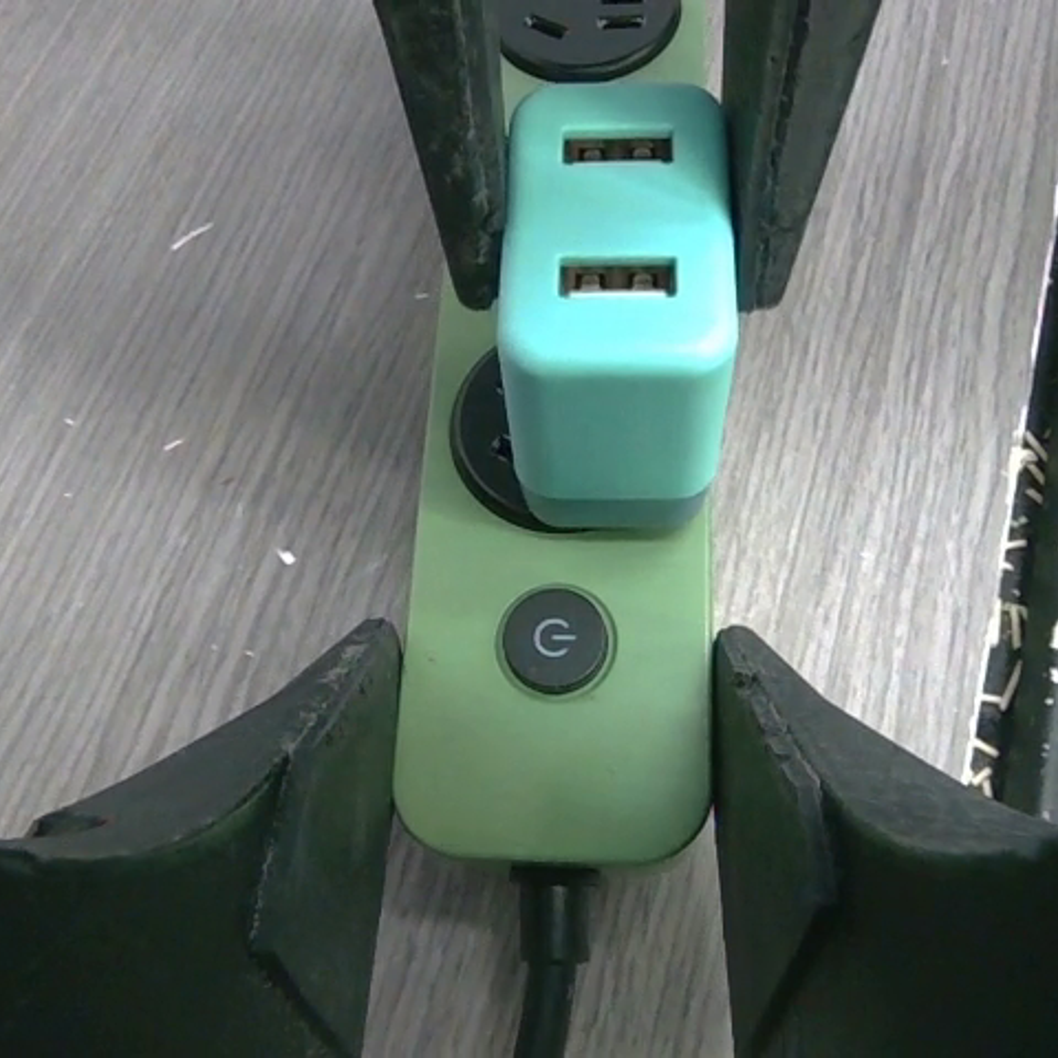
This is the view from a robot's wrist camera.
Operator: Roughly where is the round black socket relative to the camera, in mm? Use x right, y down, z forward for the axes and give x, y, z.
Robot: (-12, -14, 143)
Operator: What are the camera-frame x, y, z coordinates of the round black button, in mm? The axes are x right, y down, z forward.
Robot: (-2, 15, 135)
